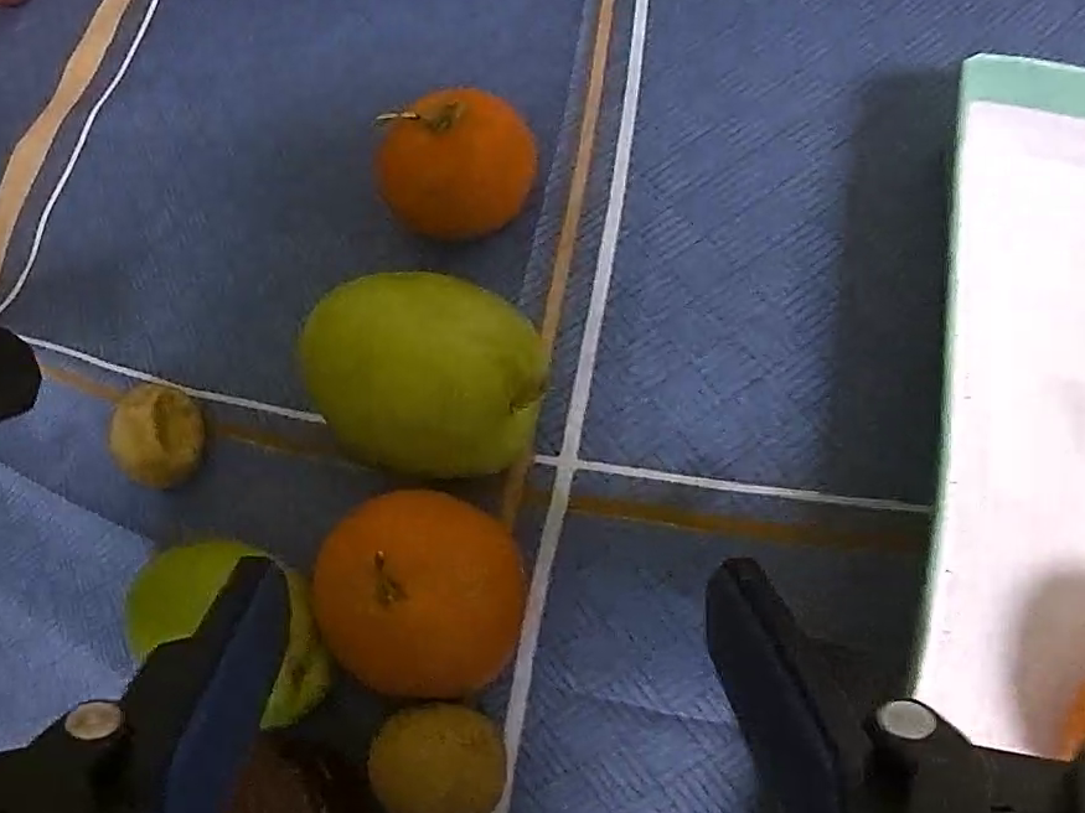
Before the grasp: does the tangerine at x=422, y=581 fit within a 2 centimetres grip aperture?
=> nope
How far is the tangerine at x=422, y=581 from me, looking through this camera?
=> 12.4 centimetres
